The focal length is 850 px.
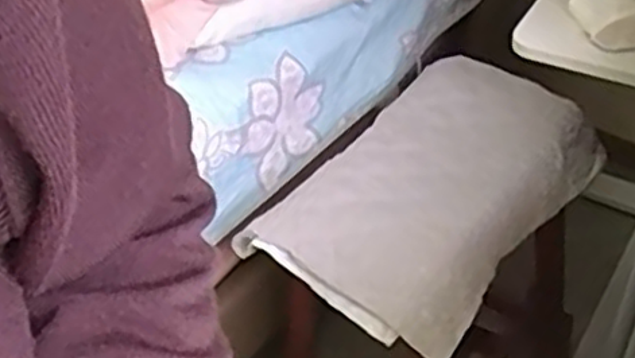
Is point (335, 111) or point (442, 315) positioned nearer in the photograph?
point (442, 315)

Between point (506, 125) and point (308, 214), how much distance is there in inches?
12.00

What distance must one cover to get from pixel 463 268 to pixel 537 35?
306 mm

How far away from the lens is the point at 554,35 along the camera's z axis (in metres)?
1.02

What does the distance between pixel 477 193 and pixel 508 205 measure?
41mm

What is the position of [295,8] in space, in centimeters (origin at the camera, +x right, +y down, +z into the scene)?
(-3.1, -24.6, 123.2)

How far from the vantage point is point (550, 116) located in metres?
1.16

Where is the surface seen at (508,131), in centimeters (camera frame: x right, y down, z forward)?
(25.2, -6.3, 112.2)

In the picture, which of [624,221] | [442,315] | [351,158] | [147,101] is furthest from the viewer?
[624,221]

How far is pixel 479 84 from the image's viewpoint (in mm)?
1182

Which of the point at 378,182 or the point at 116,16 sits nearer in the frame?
the point at 116,16

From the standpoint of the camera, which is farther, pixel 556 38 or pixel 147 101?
pixel 556 38

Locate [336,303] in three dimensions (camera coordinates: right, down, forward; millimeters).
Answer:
(22, 142, 974)

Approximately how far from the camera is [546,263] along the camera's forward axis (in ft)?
4.45

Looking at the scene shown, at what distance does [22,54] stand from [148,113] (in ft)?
0.30

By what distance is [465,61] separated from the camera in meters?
1.22

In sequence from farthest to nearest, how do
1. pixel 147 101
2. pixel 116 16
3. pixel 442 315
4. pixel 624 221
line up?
pixel 624 221 → pixel 442 315 → pixel 147 101 → pixel 116 16

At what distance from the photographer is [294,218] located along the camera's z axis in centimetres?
102.2

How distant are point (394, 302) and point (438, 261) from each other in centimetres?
7.2

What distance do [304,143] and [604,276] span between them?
0.84m

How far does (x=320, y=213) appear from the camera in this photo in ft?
3.33

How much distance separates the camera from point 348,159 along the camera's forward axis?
108.8 cm

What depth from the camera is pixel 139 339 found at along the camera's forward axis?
29.6cm
